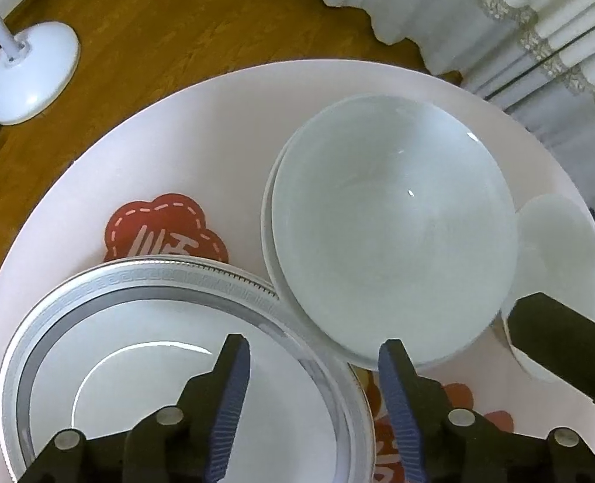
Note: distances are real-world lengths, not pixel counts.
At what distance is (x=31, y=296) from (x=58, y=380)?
64 millimetres

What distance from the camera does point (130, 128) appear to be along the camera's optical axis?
21.5 cm

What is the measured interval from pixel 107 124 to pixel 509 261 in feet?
3.528

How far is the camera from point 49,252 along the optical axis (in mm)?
196

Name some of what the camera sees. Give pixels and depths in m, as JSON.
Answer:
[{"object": "round pink table", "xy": [206, 174], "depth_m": 0.222}]

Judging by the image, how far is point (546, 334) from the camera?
0.308 ft

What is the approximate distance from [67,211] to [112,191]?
35 millimetres

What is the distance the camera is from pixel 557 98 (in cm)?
86.1

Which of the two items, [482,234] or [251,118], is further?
[251,118]

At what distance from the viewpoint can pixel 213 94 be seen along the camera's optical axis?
0.755ft

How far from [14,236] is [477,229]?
43.72 inches

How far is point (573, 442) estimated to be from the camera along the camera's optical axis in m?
0.055

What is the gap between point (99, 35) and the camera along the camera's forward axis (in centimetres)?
95.1

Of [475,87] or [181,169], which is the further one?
[475,87]

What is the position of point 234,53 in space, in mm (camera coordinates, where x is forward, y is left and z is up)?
(1040, 205, 601)

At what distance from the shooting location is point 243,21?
1.059 m

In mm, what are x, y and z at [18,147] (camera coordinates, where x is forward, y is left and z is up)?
(843, 852, 293)

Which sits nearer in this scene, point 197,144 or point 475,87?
point 197,144
